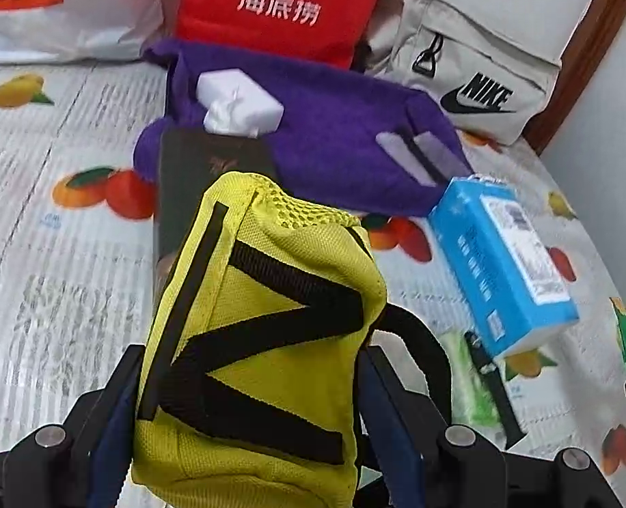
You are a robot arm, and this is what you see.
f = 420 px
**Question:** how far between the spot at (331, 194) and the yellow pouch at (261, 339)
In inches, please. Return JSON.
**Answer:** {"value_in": 10.5}

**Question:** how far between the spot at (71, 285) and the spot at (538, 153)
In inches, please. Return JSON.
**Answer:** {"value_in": 35.5}

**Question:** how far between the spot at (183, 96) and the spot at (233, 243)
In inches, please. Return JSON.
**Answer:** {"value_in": 12.8}

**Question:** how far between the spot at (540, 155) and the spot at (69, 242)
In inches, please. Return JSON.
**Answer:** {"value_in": 35.5}

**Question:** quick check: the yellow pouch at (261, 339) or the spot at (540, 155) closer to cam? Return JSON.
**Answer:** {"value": "yellow pouch at (261, 339)"}

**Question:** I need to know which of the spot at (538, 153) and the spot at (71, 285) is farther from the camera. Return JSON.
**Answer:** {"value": "spot at (538, 153)"}

